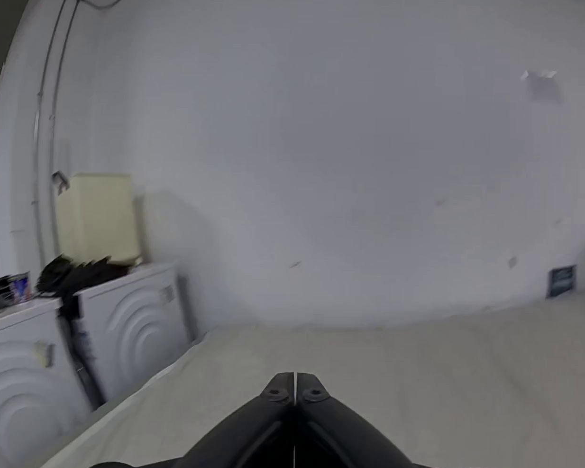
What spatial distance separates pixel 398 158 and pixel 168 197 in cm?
117.1

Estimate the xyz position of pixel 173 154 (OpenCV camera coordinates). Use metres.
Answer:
(-0.644, -0.439, 1.350)

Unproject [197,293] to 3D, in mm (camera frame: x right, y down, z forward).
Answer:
(-512, 316, 1376)

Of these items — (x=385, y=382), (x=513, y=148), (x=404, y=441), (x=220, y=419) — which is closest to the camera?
(x=404, y=441)

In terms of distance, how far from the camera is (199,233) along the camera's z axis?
1.339m

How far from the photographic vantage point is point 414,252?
3.442ft

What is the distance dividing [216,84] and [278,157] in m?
0.544

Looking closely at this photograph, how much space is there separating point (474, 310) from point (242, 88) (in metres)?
1.490

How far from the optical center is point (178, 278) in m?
1.408

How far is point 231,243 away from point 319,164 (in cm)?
55.9

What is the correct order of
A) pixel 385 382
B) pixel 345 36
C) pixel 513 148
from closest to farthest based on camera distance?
pixel 385 382 < pixel 513 148 < pixel 345 36

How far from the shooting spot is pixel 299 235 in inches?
46.73

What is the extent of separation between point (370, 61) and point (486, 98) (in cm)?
54.0

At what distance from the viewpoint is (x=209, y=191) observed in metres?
1.303

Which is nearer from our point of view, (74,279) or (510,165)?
(74,279)

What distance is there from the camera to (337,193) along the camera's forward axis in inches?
44.27

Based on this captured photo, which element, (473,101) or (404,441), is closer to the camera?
(404,441)

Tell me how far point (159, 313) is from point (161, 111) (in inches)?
43.60

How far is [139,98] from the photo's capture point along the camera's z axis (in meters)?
1.396

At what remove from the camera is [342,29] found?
1031 millimetres

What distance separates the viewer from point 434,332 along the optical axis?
841 millimetres

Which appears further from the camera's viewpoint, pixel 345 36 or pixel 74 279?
pixel 345 36

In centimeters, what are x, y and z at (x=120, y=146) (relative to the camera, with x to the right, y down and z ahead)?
(-110.0, -57.9, 146.5)
